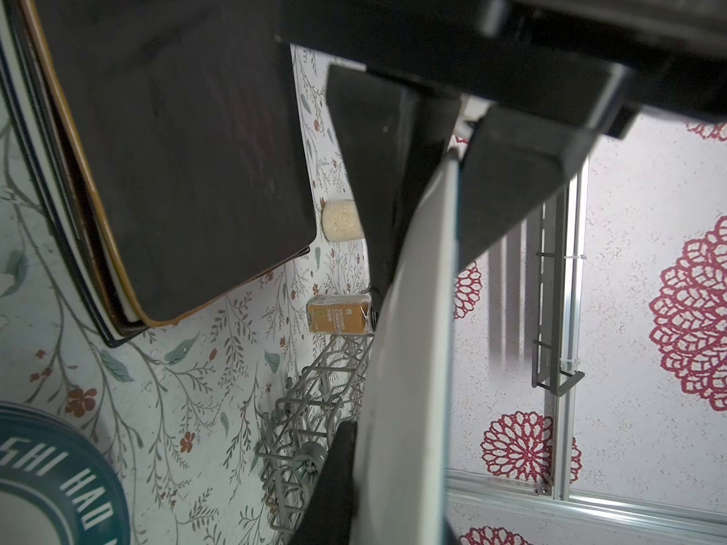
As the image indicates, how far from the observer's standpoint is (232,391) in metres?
0.292

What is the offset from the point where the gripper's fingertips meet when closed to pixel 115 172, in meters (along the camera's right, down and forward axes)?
(-0.117, -0.092, 0.049)

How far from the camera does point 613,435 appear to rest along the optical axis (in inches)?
25.15

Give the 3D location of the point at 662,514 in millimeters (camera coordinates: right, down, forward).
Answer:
(624, 473, 626)

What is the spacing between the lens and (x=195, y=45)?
0.189 metres

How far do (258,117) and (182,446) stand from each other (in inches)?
9.74

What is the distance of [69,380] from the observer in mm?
175

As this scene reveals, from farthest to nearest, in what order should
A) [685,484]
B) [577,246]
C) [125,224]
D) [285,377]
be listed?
[685,484] > [577,246] > [285,377] > [125,224]

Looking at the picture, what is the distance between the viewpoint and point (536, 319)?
21.26 inches

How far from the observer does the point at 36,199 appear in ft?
0.524

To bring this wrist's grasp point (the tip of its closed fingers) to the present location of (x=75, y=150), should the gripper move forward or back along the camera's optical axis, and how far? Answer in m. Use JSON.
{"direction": "forward", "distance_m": 0.035}

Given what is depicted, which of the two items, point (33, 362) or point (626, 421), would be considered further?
point (626, 421)

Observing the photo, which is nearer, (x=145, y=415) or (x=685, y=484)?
(x=145, y=415)

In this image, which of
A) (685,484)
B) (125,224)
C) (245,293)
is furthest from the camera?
(685,484)

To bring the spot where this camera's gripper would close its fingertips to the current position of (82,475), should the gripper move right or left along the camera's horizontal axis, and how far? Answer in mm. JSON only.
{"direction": "left", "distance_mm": 138}

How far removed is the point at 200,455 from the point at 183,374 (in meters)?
0.068

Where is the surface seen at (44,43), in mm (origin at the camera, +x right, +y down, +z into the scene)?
(-123, -83, 120)

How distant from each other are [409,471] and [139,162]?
0.180 metres

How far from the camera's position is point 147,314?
15.7 cm

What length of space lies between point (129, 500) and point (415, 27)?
11.14 inches

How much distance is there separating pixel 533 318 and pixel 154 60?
700mm

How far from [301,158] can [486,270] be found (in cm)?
48.5

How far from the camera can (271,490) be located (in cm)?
34.3

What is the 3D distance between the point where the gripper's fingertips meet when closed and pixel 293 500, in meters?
0.362

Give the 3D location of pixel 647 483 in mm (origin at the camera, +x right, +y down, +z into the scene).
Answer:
(606, 420, 639)

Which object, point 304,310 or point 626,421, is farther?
point 626,421

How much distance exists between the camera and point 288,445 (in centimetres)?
37.1
